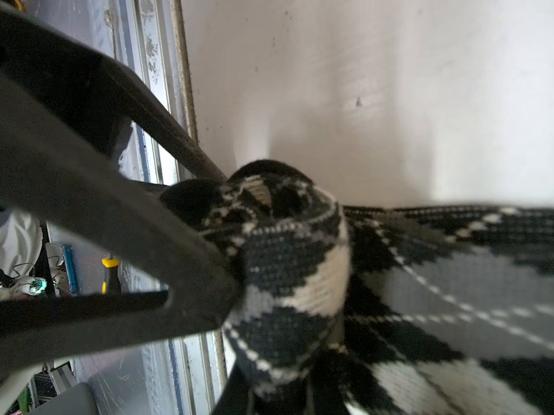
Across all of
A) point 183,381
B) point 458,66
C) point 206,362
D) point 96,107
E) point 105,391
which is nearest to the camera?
point 458,66

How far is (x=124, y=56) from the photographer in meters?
0.181

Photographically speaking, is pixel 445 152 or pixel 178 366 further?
pixel 178 366

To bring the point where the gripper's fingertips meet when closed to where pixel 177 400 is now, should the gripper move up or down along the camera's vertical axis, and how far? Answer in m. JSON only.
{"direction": "down", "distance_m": 0.108}

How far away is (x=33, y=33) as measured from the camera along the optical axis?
0.222 ft

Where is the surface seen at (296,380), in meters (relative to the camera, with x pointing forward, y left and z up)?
(0.062, -0.005, -0.042)

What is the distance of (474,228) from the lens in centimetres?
6.3

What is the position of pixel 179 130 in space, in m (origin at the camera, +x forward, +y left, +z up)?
(0.112, 0.047, 0.035)

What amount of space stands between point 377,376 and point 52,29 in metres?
0.151

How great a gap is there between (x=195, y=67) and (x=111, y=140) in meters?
0.063

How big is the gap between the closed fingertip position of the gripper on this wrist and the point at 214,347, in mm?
89

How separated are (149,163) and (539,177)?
208 millimetres

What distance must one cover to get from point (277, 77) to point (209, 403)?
8.23 inches

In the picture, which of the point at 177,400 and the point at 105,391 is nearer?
the point at 177,400

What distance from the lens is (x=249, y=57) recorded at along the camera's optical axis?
10.8 centimetres

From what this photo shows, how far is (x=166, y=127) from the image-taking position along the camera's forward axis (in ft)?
0.358

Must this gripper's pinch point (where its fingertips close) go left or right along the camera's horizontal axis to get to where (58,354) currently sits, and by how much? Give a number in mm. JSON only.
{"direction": "left", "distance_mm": 43}

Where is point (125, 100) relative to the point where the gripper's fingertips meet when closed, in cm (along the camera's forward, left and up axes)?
(0.8, 6.8, 9.3)

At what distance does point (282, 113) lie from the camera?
0.101 metres

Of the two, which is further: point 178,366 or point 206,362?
point 178,366

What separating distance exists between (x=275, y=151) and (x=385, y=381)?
0.092m

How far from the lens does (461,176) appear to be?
0.066 meters

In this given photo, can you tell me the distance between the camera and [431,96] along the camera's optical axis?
0.221ft

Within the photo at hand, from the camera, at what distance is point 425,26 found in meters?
0.066

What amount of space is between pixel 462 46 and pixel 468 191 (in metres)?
0.037

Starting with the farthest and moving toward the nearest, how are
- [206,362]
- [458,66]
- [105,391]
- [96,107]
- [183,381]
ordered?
[105,391] > [183,381] > [206,362] > [96,107] > [458,66]

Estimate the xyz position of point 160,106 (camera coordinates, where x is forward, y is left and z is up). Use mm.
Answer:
(109, 55, 45)
